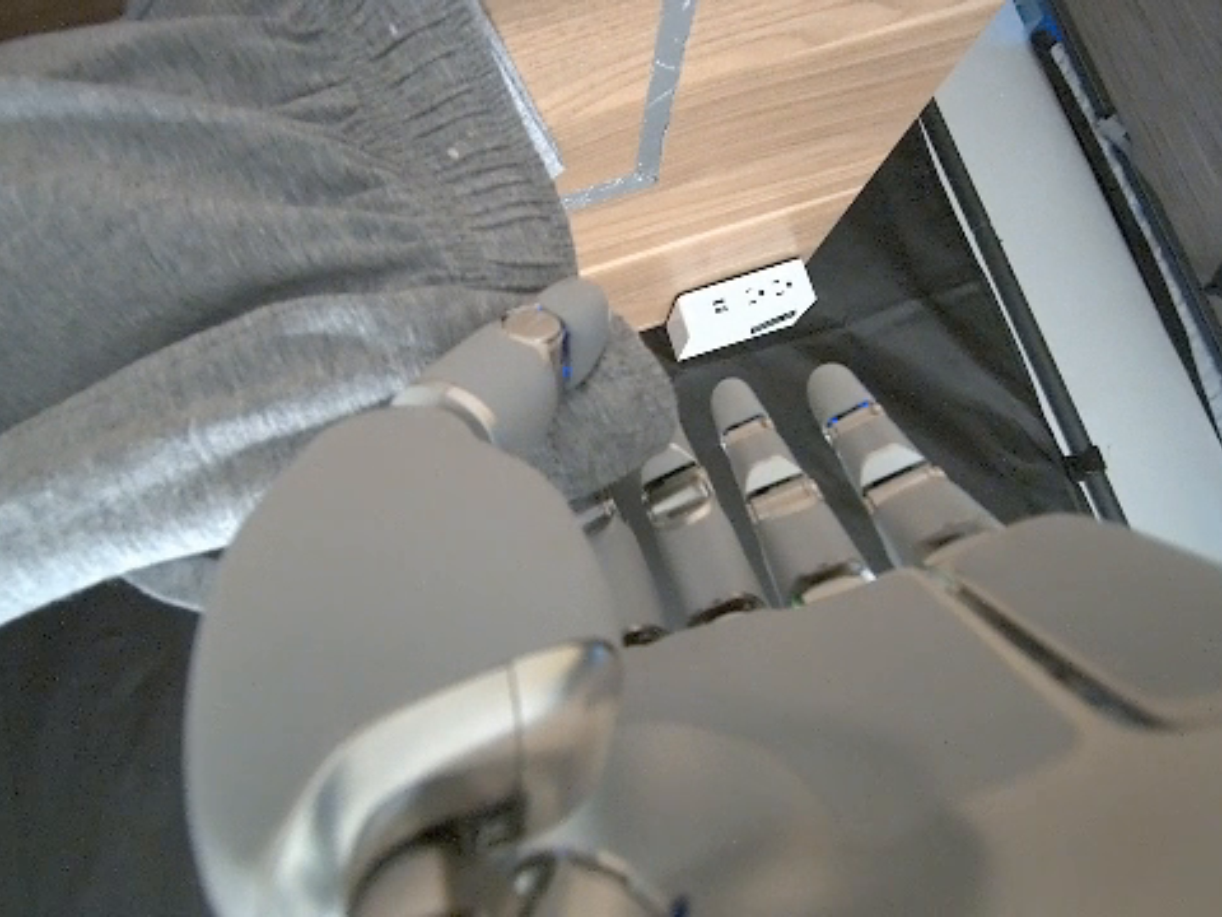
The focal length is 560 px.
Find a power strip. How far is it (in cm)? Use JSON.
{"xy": [739, 299], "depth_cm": 57.9}
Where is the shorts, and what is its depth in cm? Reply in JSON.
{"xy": [59, 281], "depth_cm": 13.1}
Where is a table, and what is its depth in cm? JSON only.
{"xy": [772, 128], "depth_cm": 38.0}
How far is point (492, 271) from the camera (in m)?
0.144
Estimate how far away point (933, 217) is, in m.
0.625
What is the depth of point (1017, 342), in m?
0.605
